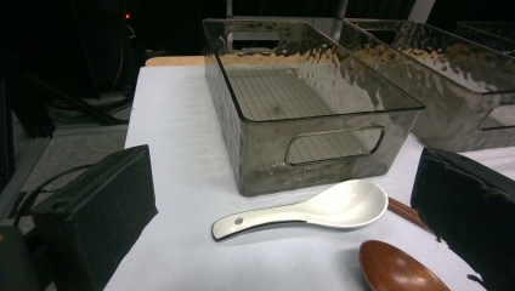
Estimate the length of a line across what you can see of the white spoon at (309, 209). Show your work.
True span ≈ 13.4 cm
Edges: (214, 223), (387, 199)
Apparent span = √((387 − 214)² + (223 − 199)²) = 175 px
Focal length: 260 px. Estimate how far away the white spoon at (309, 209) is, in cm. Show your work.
Depth = focal length × true span / apparent span = 260 × 13.4 / 175 = 19.9 cm
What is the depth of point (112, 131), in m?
1.25
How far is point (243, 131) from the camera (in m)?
0.18
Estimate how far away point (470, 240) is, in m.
0.07
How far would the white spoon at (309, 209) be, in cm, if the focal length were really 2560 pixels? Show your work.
Depth = focal length × true span / apparent span = 2560 × 13.4 / 175 = 196.0 cm
